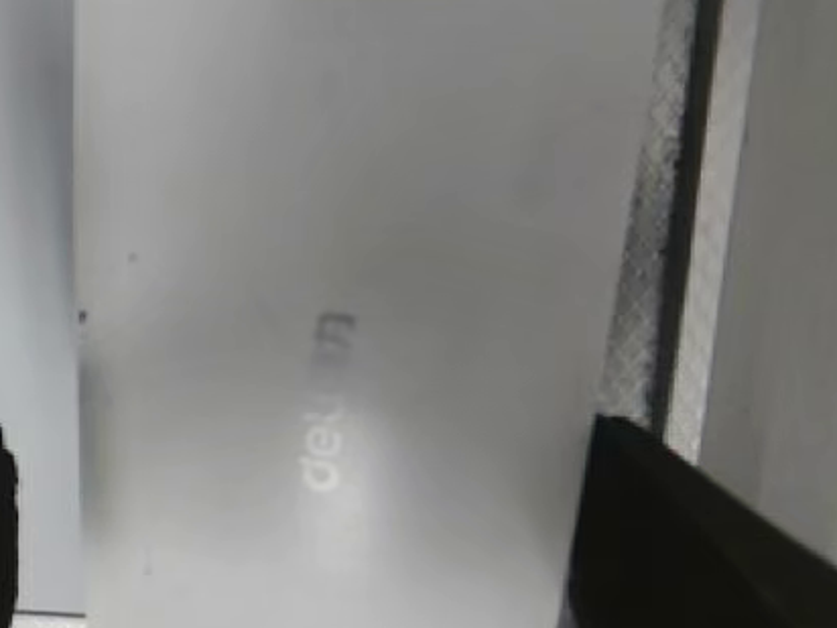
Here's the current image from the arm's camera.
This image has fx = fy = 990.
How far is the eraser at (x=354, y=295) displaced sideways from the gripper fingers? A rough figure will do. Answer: 7 millimetres right
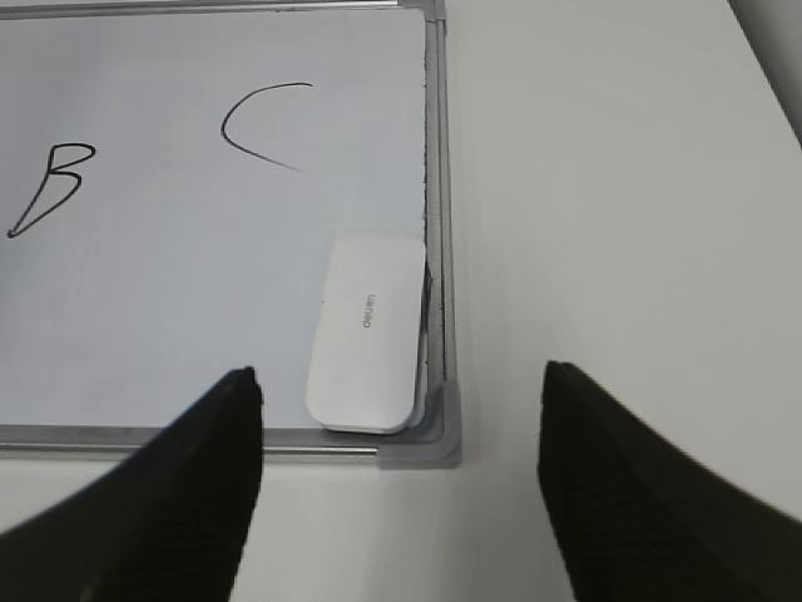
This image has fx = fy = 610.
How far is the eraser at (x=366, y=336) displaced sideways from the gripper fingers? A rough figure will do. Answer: 14 millimetres left
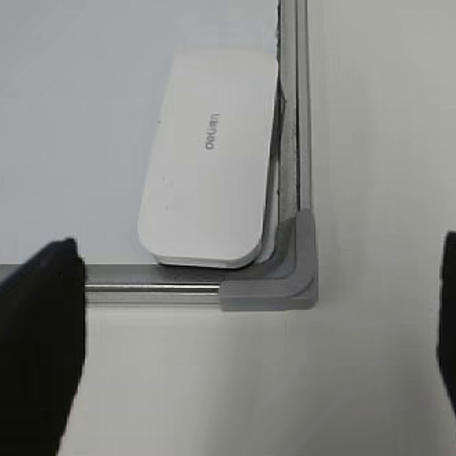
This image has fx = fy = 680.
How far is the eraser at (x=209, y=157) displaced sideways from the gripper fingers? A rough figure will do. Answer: 21 millimetres left
